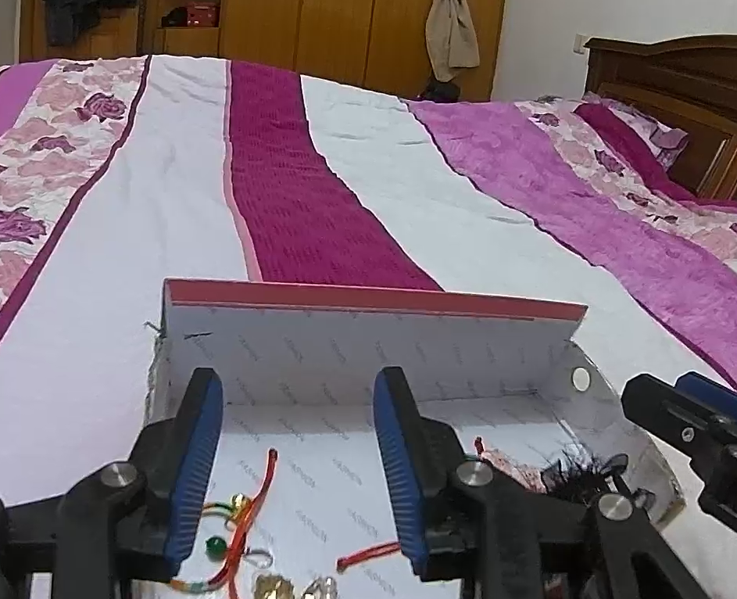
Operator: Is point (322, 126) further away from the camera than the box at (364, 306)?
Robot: Yes.
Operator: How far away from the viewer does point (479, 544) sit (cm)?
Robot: 6.8 cm.
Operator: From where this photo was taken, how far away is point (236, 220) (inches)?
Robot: 20.3 in.
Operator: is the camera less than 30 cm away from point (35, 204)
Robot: No.
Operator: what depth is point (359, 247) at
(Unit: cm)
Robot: 52.2 cm.
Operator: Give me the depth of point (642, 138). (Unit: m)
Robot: 1.319 m.
